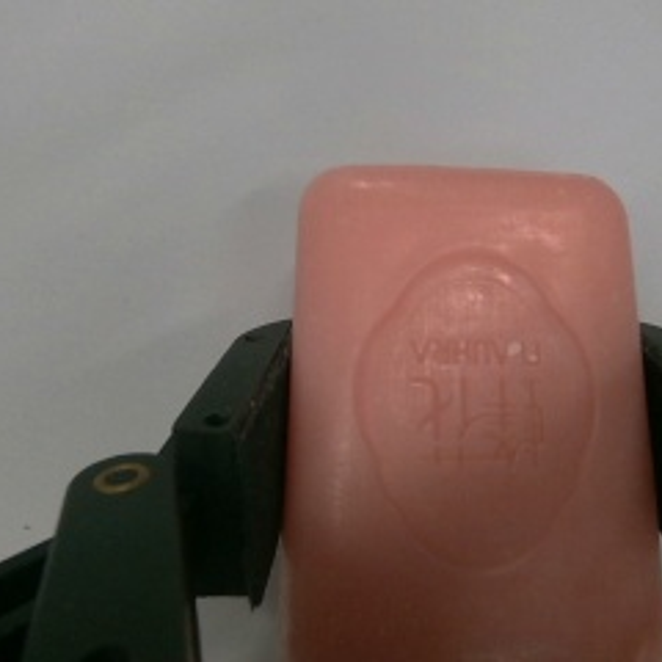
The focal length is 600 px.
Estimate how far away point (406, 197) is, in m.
0.082
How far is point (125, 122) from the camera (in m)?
0.123
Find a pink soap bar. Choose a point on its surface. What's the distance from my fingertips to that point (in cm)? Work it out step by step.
Where the fingertips would meet: pixel (445, 371), depth ≈ 11.4 cm
Pink soap bar: pixel (473, 528), depth ≈ 7.2 cm
Forward = object depth − fingertip depth = 7.2 − 11.4 = -4.2 cm
Right of the fingertips ≈ 0.0 cm
Down from the fingertips ≈ 1.6 cm
Straight-line distance = √(forward² + right² + down²) = √((-4.2)² + 0.0² + 1.6²) = 4.5 cm
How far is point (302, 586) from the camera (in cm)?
7.3
